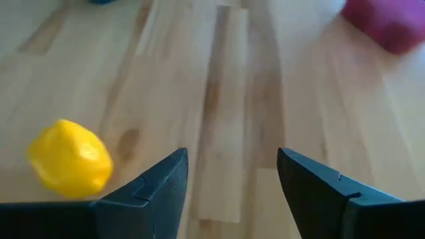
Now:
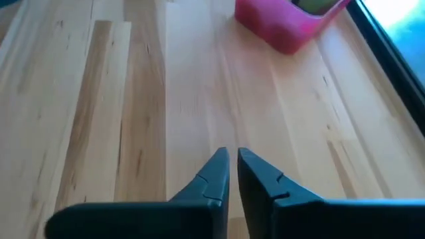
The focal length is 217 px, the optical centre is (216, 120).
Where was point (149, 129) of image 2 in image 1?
[269, 104]
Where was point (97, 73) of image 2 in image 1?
[222, 50]
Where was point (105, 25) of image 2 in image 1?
[226, 10]
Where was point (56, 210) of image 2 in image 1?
[197, 156]
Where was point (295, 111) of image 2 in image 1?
[405, 109]
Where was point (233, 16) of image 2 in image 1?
[339, 14]
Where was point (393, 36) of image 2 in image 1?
out of view
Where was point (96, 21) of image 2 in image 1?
[218, 6]
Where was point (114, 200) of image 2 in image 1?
[242, 158]
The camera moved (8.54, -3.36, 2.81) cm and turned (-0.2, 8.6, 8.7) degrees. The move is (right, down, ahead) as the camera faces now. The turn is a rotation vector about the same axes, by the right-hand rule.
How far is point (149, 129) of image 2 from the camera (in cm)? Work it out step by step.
Same point in image 1: (269, 104)
Lens distortion: small
Corrected for the turn = (269, 104) rotated by (0.2, -8.6, -8.7) degrees = (233, 98)
Parallax in x = 233 − 149 = 84 px
Pixels from centre = 233 − 216 = 17 px
Depth = (focal length × move right − pixels from centre × move ahead) / parallax = (217 × 8.54 − 17 × 2.81) / 84 = (1853.18 − 47.77) / 84 = 1805.41 / 84 = 21.5 cm
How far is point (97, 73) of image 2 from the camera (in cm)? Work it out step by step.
Same point in image 1: (222, 50)
Lens distortion: small
Corrected for the turn = (222, 50) rotated by (0.2, -8.6, -8.7) degrees = (179, 51)
Parallax in x = 179 − 97 = 82 px
Pixels from centre = 179 − 216 = -37 px
Depth = (focal length × move right − pixels from centre × move ahead) / parallax = (217 × 8.54 − (-37) × 2.81) / 82 = (1853.18 − (-103.97)) / 82 = 1957.15 / 82 = 23.9 cm
